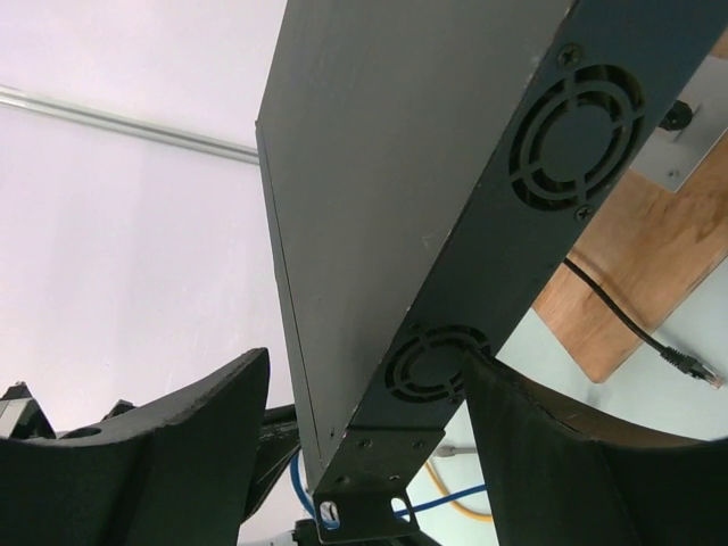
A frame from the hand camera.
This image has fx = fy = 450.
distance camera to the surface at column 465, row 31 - 0.124 m
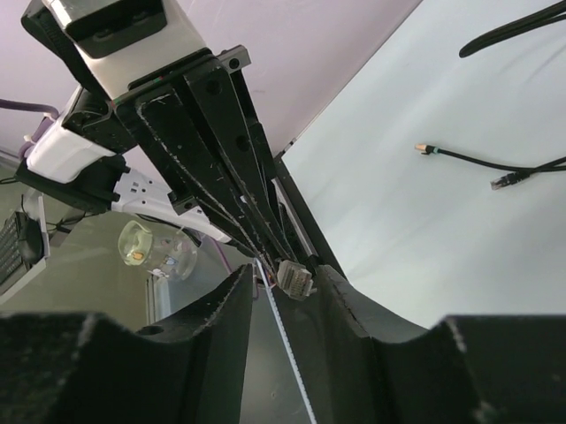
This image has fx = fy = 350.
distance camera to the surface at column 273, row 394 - 0.586 m
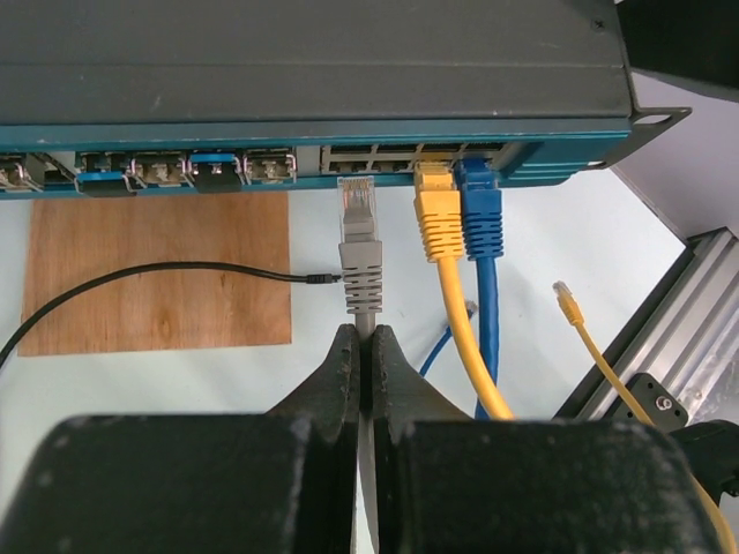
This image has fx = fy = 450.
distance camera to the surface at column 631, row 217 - 0.510 m
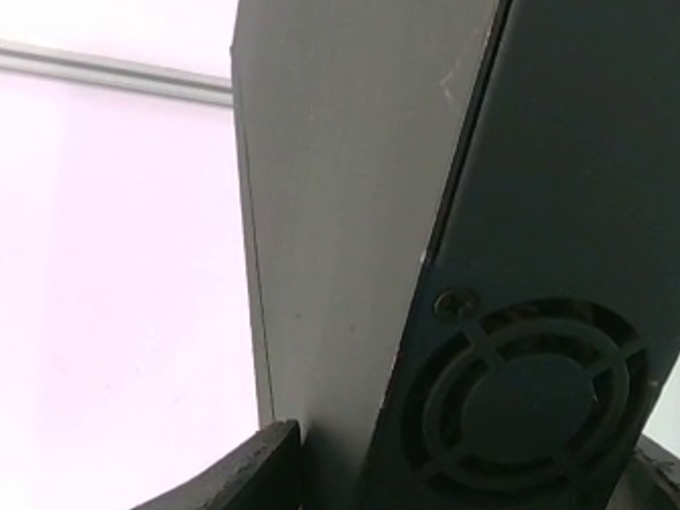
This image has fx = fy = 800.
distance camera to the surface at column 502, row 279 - 0.098 m
